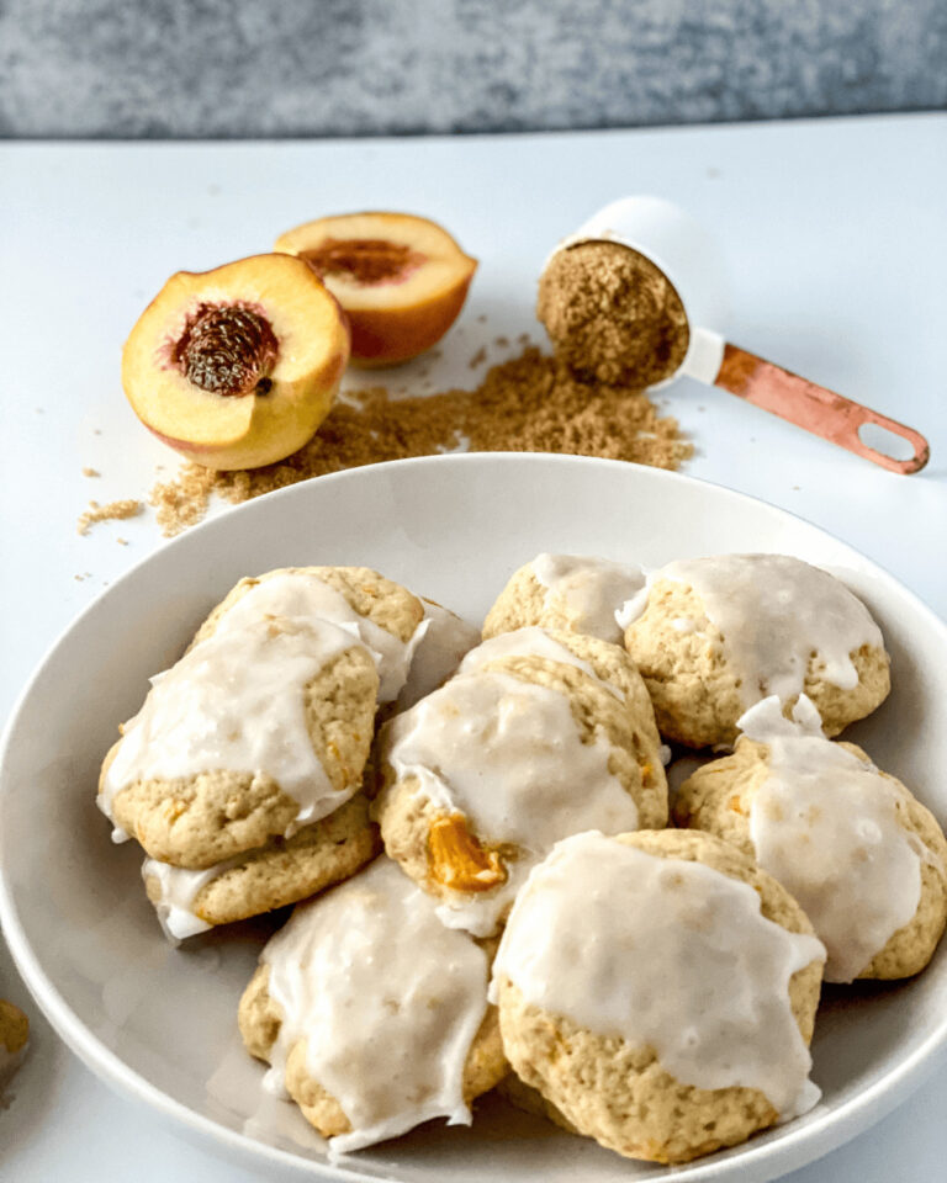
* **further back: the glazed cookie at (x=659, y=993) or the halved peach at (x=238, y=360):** The halved peach
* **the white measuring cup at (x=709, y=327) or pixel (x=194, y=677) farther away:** The white measuring cup at (x=709, y=327)
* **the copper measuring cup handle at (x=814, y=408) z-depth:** 63cm
